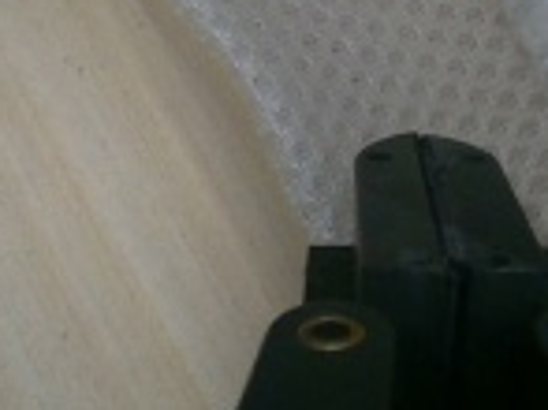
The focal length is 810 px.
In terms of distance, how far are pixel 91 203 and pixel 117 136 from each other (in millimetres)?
10

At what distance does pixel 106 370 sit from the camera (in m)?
0.112

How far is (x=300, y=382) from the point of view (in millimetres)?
58

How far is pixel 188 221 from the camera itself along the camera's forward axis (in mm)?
115

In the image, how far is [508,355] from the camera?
6.7 cm

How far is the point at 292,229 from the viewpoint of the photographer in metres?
0.113

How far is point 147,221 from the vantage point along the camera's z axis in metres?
0.115

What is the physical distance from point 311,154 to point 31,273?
42mm

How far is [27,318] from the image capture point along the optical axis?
11.4cm

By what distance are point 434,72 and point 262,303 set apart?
1.54 inches

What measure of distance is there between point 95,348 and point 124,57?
41 mm

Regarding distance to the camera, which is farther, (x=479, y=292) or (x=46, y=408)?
(x=46, y=408)

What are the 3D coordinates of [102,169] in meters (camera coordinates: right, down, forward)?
(-0.024, -0.005, 0.117)

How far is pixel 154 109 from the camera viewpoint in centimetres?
11.8

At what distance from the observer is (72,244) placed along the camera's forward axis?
0.115 m

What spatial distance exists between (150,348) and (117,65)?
0.133ft

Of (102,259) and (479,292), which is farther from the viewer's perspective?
(102,259)

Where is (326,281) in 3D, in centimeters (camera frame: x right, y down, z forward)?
(0.5, 0.7, 8.0)

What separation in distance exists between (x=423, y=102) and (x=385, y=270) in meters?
0.041

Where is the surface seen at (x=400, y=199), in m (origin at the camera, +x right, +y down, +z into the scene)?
(0.013, -0.001, 0.078)
